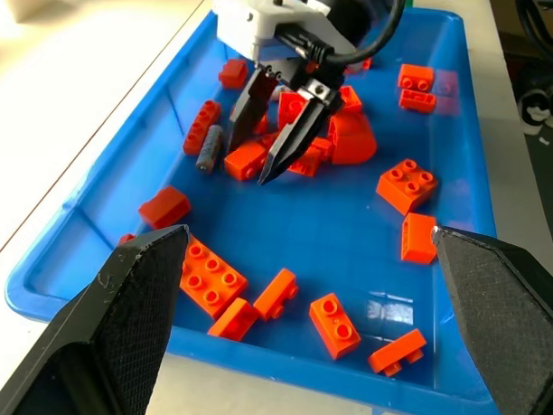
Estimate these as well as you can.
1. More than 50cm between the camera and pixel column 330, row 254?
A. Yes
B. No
B. No
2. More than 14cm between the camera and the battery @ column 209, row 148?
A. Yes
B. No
A. Yes
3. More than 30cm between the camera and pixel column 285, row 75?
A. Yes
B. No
B. No
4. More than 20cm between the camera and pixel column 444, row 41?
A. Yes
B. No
A. Yes
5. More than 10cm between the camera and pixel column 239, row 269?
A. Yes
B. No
A. Yes
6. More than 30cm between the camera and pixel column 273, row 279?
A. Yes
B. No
B. No
